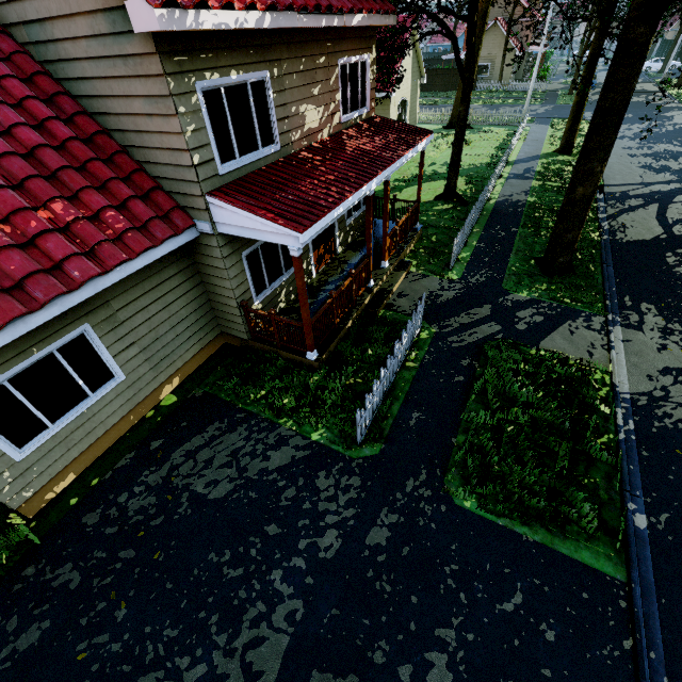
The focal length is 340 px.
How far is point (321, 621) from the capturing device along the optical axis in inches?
185

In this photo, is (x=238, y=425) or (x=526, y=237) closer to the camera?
(x=238, y=425)

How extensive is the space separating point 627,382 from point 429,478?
17.4 ft

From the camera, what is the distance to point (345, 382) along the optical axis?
25.7 feet

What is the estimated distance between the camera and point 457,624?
4.61m

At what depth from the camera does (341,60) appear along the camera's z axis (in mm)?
8859

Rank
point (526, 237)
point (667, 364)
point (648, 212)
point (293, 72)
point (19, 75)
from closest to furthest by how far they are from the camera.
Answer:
1. point (19, 75)
2. point (293, 72)
3. point (667, 364)
4. point (526, 237)
5. point (648, 212)

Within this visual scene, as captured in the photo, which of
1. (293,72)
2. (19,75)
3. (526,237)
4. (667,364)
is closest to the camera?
(19,75)

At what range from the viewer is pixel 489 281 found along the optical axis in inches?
422

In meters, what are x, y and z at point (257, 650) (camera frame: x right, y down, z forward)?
(-1.10, 4.08, 4.49)

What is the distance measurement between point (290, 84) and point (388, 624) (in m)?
10.00

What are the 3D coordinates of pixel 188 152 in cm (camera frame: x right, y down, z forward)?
(-258, -318, 576)

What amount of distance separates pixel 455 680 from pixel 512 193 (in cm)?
1777

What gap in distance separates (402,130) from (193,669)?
12948 millimetres

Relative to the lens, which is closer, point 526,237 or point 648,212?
point 526,237

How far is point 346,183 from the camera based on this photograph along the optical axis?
7.27 meters

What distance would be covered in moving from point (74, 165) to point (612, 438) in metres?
10.9

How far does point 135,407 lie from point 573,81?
13.4 meters

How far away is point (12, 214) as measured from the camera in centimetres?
491

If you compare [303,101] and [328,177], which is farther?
[303,101]

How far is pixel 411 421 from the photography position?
23.1ft

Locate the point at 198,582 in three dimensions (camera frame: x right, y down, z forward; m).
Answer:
(-2.11, 3.58, 5.05)

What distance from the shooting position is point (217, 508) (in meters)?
5.82
